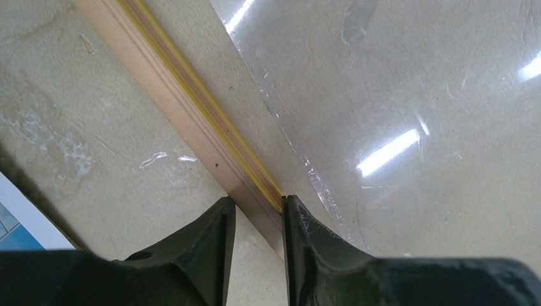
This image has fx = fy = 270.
Query: Pixel (316, 268) is how far from the camera (inches)? Answer in JSON.
Result: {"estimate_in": 2.4}
Query: Which has more distance from the camera: pixel (417, 176) or the rail at pixel (191, 108)? Answer in JSON.
Result: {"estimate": "pixel (417, 176)"}
Query: For this image, determine the depth of pixel (208, 262). Report lengths in inches. Answer in JSON.
Result: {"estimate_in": 3.6}
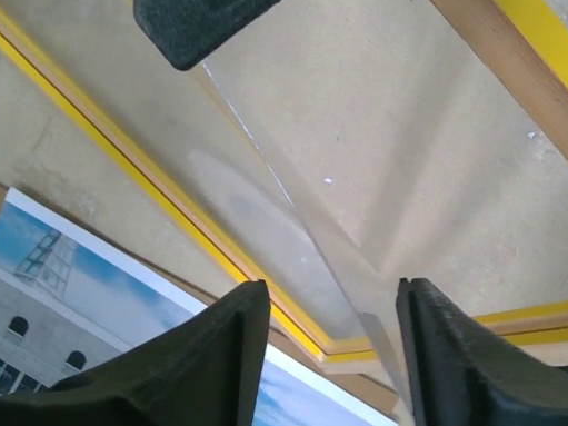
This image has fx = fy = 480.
Query: Pixel (91, 134) is how far from the camera (inches)? Answer in JSON.
Result: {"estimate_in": 16.6}
Query: Which has more distance from the camera: pixel (217, 151) or pixel (26, 385)? Answer in JSON.
Result: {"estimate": "pixel (26, 385)"}
Query: For this image, determine the depth of pixel (172, 350). Report lengths in inches. Answer in JSON.
Result: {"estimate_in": 3.6}
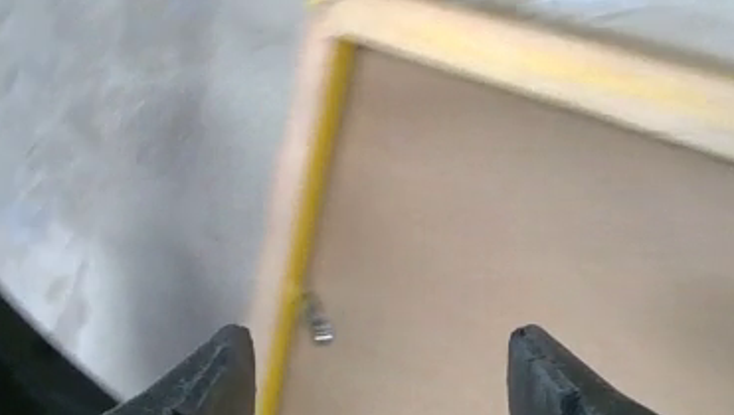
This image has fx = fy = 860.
Query: Pixel (22, 89) is how far from the camera (inches)? Answer in JSON.
Result: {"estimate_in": 17.9}
Query: Which has more distance from the camera: the backing at pixel (723, 362) or pixel (313, 103)? Answer in JSON.
Result: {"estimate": "pixel (313, 103)"}
Query: For this image, determine the depth of pixel (117, 4). Report lengths in inches. Answer in JSON.
Result: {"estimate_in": 15.0}
